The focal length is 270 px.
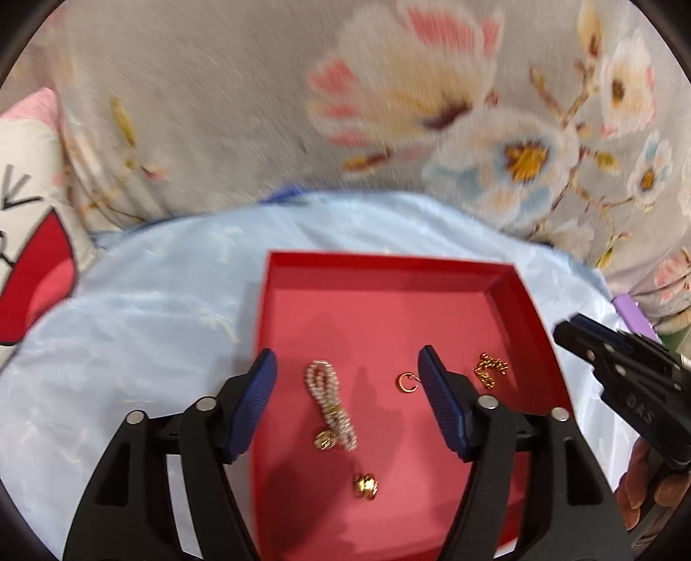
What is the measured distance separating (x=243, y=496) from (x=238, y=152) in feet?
1.036

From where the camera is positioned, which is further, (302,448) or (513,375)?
(513,375)

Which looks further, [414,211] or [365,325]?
[414,211]

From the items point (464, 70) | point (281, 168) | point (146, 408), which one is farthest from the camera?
point (281, 168)

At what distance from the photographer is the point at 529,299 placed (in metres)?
0.212

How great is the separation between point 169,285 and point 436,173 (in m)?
0.316

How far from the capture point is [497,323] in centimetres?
24.6

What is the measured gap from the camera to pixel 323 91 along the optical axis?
20.2cm

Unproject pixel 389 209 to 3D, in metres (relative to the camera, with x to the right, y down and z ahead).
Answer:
(0.051, -0.081, 0.294)

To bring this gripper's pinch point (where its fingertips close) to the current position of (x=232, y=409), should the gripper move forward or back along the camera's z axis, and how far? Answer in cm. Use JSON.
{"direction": "back", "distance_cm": 5.8}

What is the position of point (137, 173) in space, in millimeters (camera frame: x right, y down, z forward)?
(-263, -134, 238)

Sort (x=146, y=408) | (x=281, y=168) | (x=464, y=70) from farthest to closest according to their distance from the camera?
(x=281, y=168) > (x=464, y=70) > (x=146, y=408)

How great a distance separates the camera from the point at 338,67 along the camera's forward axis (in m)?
0.181

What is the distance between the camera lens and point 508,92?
0.599ft

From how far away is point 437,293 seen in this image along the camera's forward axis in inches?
10.20

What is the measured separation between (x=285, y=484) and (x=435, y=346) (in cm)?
16.8

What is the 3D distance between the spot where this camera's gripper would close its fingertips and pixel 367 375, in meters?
0.080

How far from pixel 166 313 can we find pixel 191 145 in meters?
0.181

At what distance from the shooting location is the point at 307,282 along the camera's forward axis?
9.15 inches

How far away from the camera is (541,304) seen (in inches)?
10.63

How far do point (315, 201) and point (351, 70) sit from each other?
15.2 cm

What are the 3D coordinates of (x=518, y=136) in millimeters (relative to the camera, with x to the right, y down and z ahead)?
(195, -162, 220)

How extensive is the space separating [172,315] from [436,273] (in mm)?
253

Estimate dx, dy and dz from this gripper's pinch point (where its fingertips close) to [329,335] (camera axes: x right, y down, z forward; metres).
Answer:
(-0.013, 0.012, 0.085)

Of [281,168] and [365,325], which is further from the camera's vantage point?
[281,168]

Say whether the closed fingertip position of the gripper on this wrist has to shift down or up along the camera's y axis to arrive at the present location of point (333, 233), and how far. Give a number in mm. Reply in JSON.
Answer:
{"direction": "up", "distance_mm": 83}

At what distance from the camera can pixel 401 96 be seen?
0.204 m
